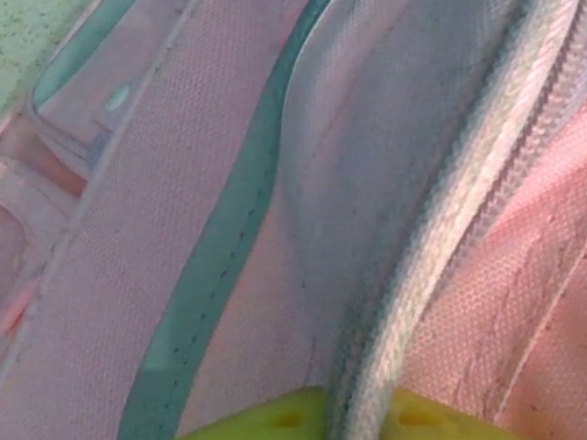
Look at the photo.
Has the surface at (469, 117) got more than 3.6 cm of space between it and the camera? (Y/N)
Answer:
Y.
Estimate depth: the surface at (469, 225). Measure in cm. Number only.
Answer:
7.7
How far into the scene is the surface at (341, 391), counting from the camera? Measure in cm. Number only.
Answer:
7.5
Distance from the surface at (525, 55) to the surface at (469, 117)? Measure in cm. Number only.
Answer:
1.1
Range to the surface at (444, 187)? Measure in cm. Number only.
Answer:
7.6
